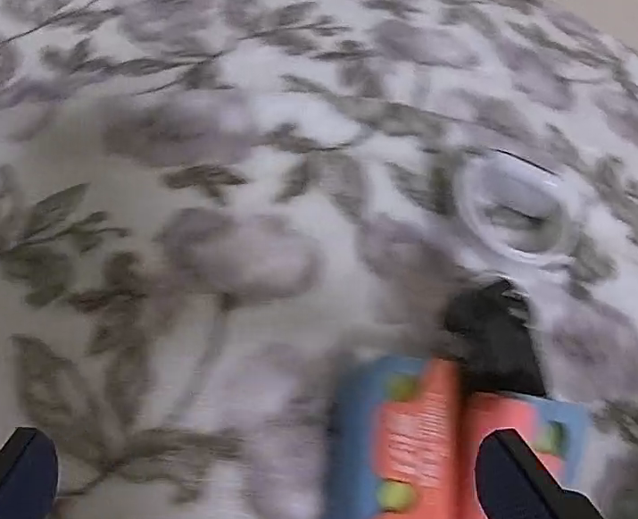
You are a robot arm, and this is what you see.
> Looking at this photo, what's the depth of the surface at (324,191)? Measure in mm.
The depth is 245 millimetres.
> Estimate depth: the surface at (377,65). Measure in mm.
Depth: 297 millimetres.
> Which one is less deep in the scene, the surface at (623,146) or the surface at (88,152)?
I'd say the surface at (88,152).
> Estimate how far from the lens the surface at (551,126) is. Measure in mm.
It's about 298 millimetres away.
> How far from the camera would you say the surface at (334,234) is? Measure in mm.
The surface at (334,234) sits about 235 millimetres away.
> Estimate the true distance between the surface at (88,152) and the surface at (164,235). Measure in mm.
Just about 61 millimetres.
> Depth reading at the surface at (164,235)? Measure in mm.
Its depth is about 222 millimetres.
